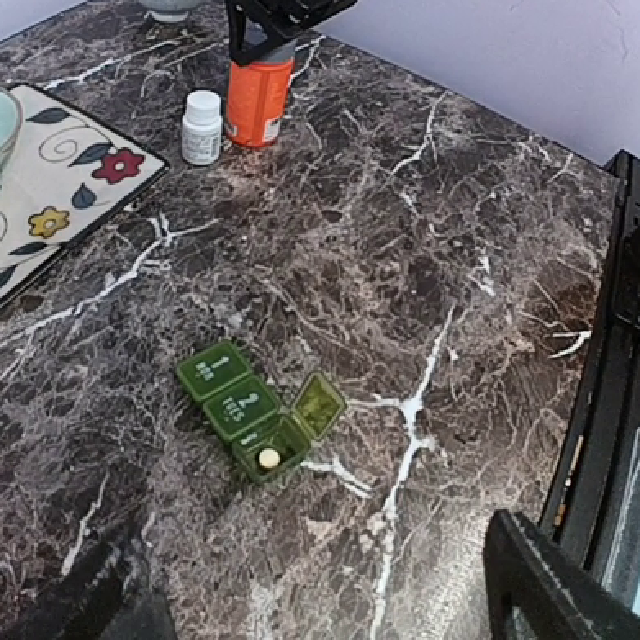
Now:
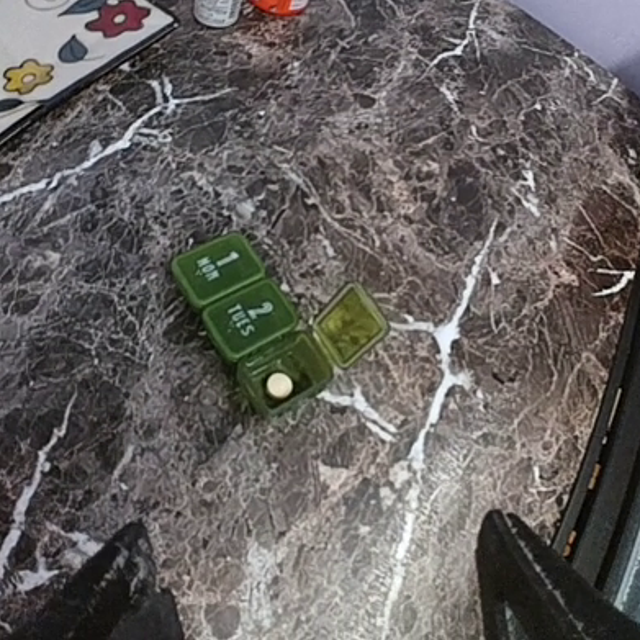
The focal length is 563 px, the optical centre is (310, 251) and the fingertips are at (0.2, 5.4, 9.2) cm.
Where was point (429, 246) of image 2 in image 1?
[393, 335]
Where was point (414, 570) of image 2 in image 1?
[394, 601]
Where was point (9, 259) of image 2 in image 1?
[47, 373]
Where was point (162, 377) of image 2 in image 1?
[176, 458]
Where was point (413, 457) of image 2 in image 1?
[387, 509]
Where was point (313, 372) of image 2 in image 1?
[296, 446]
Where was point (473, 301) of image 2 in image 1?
[435, 377]
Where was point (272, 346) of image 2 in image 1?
[260, 427]
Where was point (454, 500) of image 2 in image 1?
[426, 542]
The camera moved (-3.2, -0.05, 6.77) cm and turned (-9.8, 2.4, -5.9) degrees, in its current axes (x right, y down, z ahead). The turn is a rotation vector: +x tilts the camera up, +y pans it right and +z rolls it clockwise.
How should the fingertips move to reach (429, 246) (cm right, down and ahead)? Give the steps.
Match in image 1: (393, 335)
Lens distortion: small
Corrected for the turn = (393, 335) rotated by (9.8, -2.4, 5.9) degrees = (364, 245)
Parallax in x = 364 - 429 = -65 px
Pixels from centre = 364 - 310 = 54 px
Depth = (focal length * move right - pixels from centre * move ahead) / parallax = (563 * (-3.2) - 54 * 6.77) / (-65) = (-1801.6 - 365.58) / (-65) = -2167.18 / (-65) = 33.3 cm
Right of the camera = (x - centre x) * depth / focal length = (429 - 310) * 33.3 / 563 = 7.0 cm
Down from the camera = (y - centre y) * depth / focal length = (246 - 251) * 33.3 / 563 = -0.3 cm
Offset = (right, down, depth) - fingertips = (7.0, -0.3, 33.3) - (0.2, 5.4, 9.2) = (6.8, -5.7, 24.1) cm
Would closing now pinch that exact spot? no
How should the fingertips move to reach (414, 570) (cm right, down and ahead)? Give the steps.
Match in image 1: (394, 601)
Lens distortion: too large to triangulate
Estimated depth: about 23.3 cm
Right of the camera: about 4.9 cm
Down from the camera: about 15.0 cm
Offset = (right, down, depth) - fingertips = (4.9, 15.0, 23.3) - (0.2, 5.4, 9.2) = (4.7, 9.6, 14.1) cm
Would closing now pinch that exact spot? no
